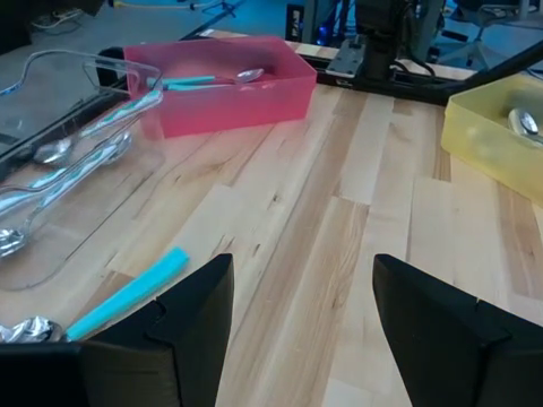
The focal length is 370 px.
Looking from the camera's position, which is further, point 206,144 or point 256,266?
point 206,144

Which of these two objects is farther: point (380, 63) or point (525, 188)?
point (380, 63)

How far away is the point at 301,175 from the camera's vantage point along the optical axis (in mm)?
444

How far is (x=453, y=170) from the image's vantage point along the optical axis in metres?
0.465

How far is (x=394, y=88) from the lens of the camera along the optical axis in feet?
1.997

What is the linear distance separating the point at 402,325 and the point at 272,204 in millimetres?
319

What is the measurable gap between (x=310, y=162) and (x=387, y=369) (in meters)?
0.267

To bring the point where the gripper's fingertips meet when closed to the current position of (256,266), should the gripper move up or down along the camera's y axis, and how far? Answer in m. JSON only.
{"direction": "down", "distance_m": 0.038}

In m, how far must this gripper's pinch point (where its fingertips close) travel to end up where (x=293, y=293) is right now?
0.216

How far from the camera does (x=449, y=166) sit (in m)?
0.469

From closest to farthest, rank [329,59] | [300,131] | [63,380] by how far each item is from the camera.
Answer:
1. [63,380]
2. [300,131]
3. [329,59]

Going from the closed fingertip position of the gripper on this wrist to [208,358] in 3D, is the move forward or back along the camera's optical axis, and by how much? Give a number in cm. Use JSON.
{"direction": "back", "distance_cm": 3.0}

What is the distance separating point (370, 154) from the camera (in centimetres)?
48.5

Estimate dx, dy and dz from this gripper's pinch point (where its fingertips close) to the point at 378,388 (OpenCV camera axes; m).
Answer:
(0.067, 0.112, 0.150)

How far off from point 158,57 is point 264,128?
0.754 feet

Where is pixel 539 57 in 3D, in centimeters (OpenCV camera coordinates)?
(38.3, -21.0, 52.2)

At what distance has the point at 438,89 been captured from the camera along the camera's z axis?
592 mm

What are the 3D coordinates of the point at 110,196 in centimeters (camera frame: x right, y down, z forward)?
(-17.8, -0.8, 40.2)

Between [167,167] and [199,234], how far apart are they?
121 millimetres

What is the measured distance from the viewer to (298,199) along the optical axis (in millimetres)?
410

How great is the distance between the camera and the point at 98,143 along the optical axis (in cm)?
47.8

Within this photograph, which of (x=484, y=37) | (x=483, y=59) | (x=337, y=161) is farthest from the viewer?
(x=484, y=37)

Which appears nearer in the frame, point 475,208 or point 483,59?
point 475,208

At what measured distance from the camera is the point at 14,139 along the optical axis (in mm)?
459

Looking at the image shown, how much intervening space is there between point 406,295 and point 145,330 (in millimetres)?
58

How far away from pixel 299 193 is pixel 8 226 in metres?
0.300

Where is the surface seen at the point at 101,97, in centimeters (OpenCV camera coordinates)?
(-25.2, -15.6, 54.0)
